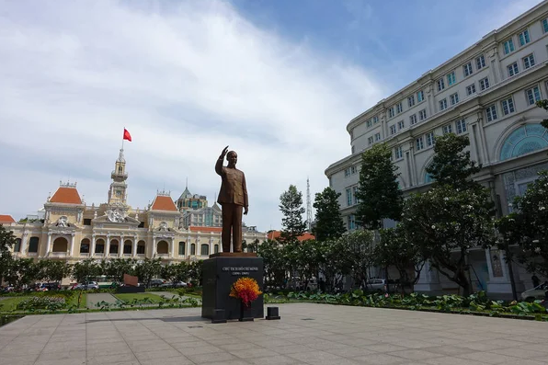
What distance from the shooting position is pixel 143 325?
12.4m

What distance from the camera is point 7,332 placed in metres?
10.9

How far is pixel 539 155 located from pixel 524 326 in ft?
69.7

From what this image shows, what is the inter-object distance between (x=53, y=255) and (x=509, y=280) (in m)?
74.4

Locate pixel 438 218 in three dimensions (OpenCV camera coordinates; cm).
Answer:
(985, 215, 2249)

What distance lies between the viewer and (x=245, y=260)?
13571 mm

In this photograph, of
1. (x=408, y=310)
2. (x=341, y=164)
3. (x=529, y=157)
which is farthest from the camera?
(x=341, y=164)

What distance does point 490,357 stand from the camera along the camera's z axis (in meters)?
6.68

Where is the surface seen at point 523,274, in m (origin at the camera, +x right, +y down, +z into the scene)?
(18.86, 6.95, 28.35)

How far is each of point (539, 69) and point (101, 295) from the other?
41961 millimetres

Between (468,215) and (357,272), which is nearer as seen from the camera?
(468,215)

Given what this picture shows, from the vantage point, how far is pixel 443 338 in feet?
28.7

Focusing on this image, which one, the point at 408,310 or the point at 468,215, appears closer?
the point at 408,310

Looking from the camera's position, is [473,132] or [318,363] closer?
[318,363]

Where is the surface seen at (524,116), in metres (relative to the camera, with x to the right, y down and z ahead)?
(18.92, -5.00, 28.32)

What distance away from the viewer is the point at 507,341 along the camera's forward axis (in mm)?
8219

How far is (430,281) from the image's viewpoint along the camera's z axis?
115ft

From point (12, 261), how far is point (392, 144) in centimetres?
4810

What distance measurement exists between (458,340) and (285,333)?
4177 mm

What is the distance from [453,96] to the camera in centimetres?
3716

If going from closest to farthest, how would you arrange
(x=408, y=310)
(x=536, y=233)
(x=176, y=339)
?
(x=176, y=339), (x=408, y=310), (x=536, y=233)

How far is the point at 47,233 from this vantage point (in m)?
72.6

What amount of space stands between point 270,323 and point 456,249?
25650mm
